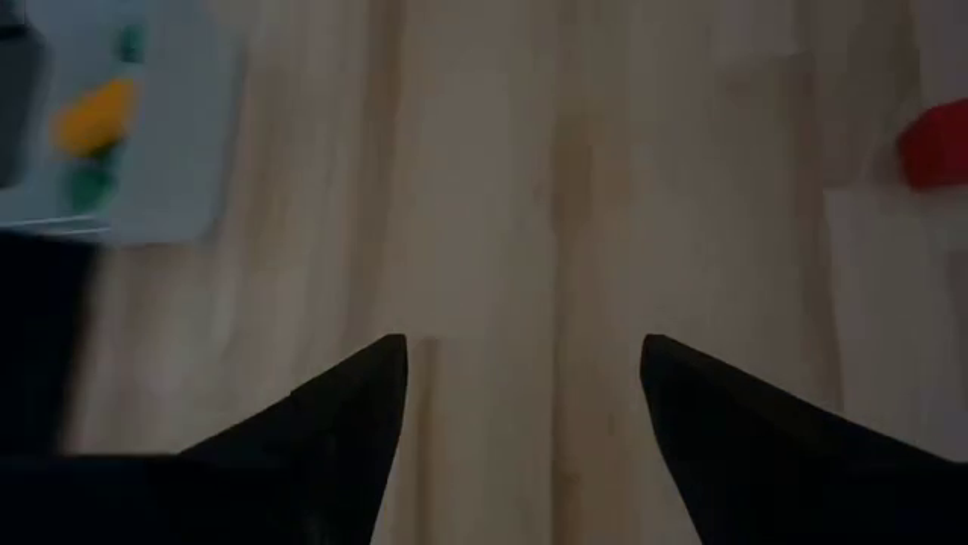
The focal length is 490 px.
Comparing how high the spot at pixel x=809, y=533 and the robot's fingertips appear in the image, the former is lower.
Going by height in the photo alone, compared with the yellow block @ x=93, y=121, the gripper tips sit lower.
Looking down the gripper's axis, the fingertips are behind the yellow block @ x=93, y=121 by 28.9 centimeters.
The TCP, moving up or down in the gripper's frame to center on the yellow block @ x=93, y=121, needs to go 4.0 centimeters up.
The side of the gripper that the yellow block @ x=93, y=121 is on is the left.
